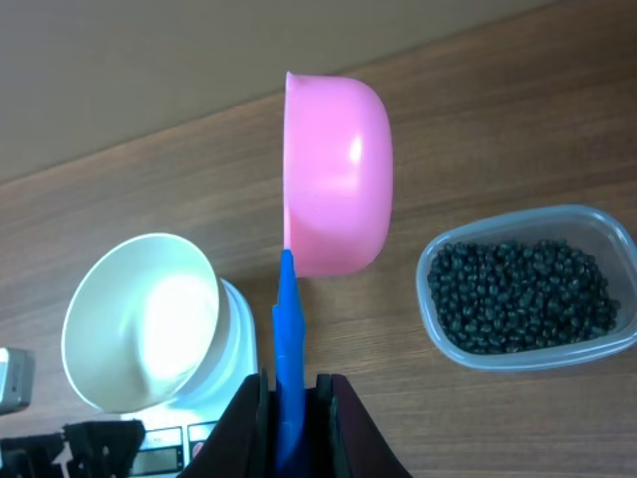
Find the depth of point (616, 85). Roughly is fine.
I'd estimate 18 inches.
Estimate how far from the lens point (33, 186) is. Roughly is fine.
Depth: 26 inches.
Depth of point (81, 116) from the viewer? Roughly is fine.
I'd estimate 23 inches.
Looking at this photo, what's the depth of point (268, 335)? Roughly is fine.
Depth: 18 inches.
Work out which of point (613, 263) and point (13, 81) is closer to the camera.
point (613, 263)
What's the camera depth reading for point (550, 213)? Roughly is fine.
Roughly 14 inches from the viewpoint.
